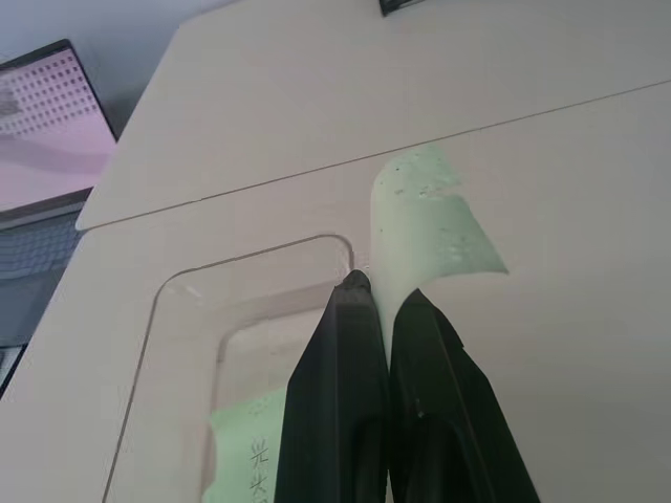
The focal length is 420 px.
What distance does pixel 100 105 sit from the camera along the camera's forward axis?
645 millimetres

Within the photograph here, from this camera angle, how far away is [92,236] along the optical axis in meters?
0.352

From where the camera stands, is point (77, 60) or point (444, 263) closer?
point (444, 263)

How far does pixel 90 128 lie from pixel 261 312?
58.7cm

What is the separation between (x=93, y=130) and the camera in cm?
63.8

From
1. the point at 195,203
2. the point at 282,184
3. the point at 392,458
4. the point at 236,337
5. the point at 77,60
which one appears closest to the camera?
the point at 392,458

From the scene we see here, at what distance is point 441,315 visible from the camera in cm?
7.2

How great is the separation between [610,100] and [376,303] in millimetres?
260

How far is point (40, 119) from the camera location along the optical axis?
26.65 inches

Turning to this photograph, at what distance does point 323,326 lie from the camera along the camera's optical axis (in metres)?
0.072

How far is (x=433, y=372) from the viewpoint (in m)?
0.062

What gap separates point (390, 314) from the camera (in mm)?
71

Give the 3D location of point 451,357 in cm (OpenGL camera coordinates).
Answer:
(1.8, -1.6, -6.5)

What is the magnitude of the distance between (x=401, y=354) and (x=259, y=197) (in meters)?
0.255

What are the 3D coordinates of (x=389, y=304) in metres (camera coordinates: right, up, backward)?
(0.009, -0.009, -0.073)

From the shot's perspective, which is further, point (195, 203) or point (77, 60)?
point (77, 60)
